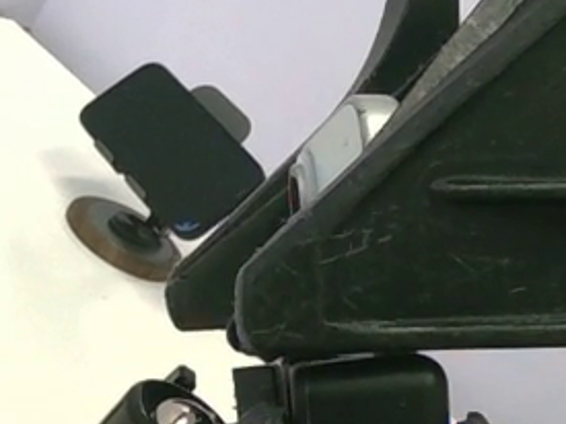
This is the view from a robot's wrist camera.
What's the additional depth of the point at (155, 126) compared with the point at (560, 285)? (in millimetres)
Roughly 528 mm.

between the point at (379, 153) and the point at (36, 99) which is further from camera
The point at (36, 99).

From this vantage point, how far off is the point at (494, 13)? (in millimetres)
Roughly 142 mm.

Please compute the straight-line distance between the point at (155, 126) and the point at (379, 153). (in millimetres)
Roughly 541 mm.

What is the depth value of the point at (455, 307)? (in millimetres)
Roughly 132 mm.

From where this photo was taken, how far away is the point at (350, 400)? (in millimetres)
Roughly 129 mm.

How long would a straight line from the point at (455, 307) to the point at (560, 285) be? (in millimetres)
Roughly 17 mm.

